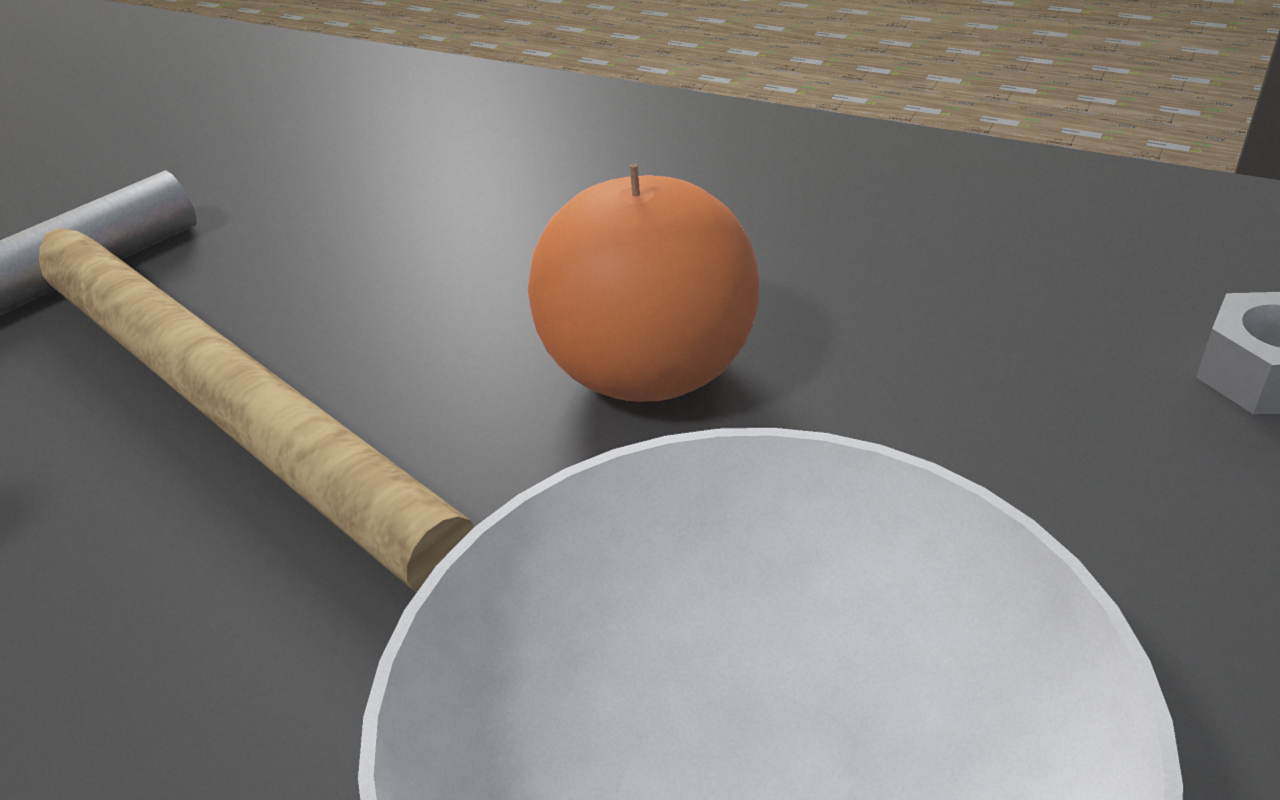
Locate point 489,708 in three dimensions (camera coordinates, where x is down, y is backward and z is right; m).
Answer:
(0.073, -0.255, -0.036)

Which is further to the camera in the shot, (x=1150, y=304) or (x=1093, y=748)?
(x=1150, y=304)

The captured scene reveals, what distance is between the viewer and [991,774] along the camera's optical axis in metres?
0.24

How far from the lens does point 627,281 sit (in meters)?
0.32

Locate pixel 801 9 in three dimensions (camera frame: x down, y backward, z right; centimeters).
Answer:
(-109.5, -302.3, 45.3)

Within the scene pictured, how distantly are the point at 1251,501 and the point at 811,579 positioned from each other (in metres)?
0.14

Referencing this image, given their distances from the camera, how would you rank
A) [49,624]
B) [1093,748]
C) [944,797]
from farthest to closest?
1. [49,624]
2. [944,797]
3. [1093,748]

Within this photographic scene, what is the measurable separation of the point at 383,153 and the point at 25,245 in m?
0.17

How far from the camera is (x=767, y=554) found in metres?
0.29

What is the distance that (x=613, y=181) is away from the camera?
1.145 ft

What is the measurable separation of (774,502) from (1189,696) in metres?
0.11

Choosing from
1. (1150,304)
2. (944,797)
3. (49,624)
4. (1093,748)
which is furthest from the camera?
(1150,304)

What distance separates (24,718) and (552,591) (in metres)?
0.15

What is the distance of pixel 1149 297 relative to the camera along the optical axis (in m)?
0.40

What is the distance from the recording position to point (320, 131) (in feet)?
1.82

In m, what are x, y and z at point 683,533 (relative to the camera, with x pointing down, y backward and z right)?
(0.035, -0.286, 0.012)

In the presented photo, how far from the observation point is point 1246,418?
13.49 inches

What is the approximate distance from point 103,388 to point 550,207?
0.20m

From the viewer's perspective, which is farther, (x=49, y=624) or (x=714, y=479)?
(x=49, y=624)

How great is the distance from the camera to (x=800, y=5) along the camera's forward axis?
9.996ft

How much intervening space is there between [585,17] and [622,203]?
2953mm

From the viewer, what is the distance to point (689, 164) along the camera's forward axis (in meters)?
0.50
